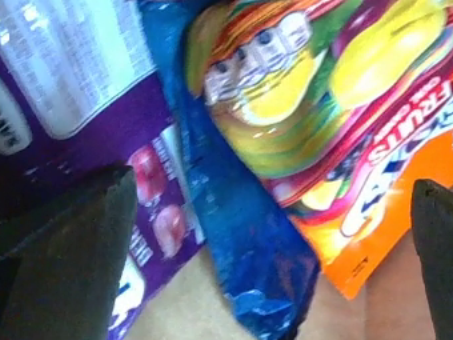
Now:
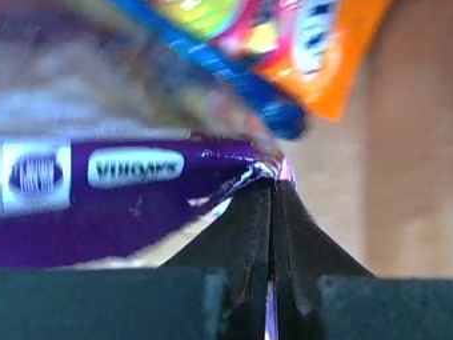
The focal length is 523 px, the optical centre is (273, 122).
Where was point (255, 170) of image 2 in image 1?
moved
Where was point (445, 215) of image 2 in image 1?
out of view
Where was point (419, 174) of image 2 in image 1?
out of view
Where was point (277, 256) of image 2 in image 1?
on the gripper
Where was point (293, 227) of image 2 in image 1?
on the gripper
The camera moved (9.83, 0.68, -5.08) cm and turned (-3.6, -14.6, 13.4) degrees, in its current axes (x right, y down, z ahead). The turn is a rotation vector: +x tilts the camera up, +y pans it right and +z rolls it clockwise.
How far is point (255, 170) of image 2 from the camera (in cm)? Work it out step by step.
Match in image 1: it moved, so can't triangulate
Estimated depth ≈ 12.7 cm
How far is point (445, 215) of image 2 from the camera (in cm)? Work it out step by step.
Match in image 1: out of view, so can't triangulate
Estimated depth ≈ 25.6 cm
